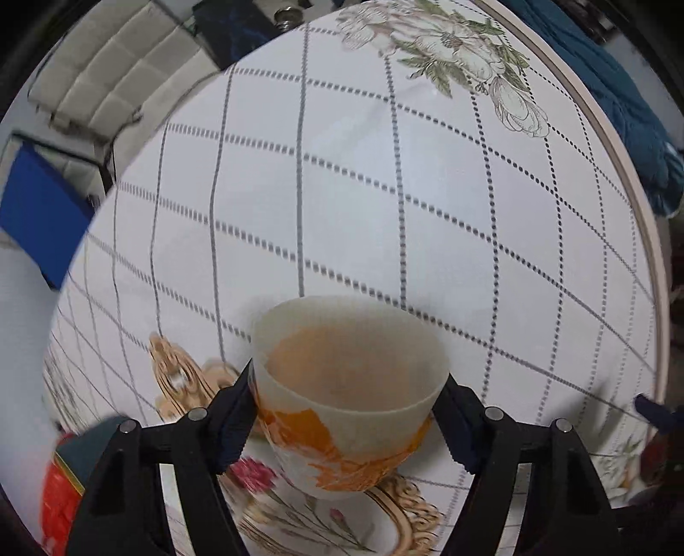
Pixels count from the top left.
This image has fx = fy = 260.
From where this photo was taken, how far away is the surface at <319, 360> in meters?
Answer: 0.127 m
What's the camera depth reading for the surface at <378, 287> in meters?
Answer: 0.138 m
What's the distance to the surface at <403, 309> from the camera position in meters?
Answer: 0.138 m
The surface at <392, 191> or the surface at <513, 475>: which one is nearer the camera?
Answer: The surface at <513, 475>
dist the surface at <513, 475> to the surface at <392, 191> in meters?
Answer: 0.135 m
